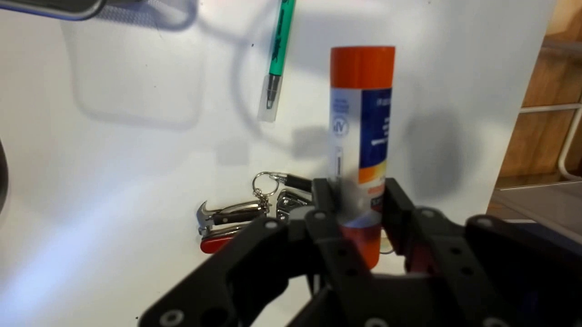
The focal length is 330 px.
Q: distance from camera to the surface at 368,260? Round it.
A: Looks like 16 cm.
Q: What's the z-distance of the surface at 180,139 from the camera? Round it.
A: 30 cm from the camera.
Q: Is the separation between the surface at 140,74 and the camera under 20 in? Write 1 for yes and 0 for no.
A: 1
